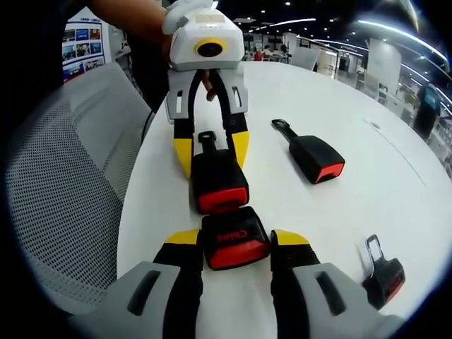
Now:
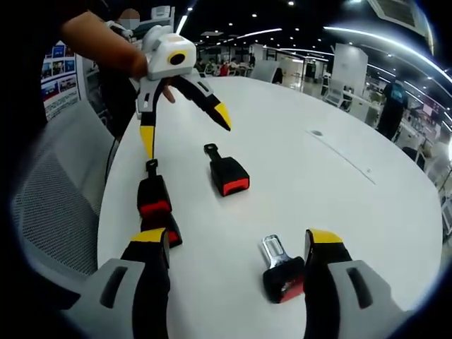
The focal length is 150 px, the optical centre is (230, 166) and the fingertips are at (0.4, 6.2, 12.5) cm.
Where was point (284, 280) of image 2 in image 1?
[384, 286]
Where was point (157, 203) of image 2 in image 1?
[225, 190]
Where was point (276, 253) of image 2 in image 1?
[376, 256]
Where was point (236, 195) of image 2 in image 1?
[327, 183]
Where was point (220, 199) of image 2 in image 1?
[310, 187]
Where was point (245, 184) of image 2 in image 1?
[337, 171]
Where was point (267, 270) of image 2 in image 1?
[370, 276]
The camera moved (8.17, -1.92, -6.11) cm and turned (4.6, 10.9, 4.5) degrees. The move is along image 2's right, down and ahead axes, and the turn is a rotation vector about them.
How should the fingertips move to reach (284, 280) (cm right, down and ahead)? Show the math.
In image 1: (384, 286)
Lens distortion: too large to triangulate
Depth ≈ 11.2 cm
Right of the camera ≈ 5.4 cm
Down from the camera ≈ 11.6 cm
From the fingertips = (right, down, depth) - fingertips = (5.4, 11.6, 11.2) - (0.4, 6.2, 12.5) = (5.0, 5.4, -1.3) cm
Is that point where the fingertips would close? no
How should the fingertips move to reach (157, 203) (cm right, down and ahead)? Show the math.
In image 1: (225, 190)
Lens distortion: too large to triangulate
Depth ≈ 18.8 cm
Right of the camera ≈ -10.4 cm
Down from the camera ≈ 5.2 cm
From the fingertips = (right, down, depth) - fingertips = (-10.4, 5.2, 18.8) - (0.4, 6.2, 12.5) = (-10.8, -1.0, 6.3) cm
Is that point where the fingertips would close? no
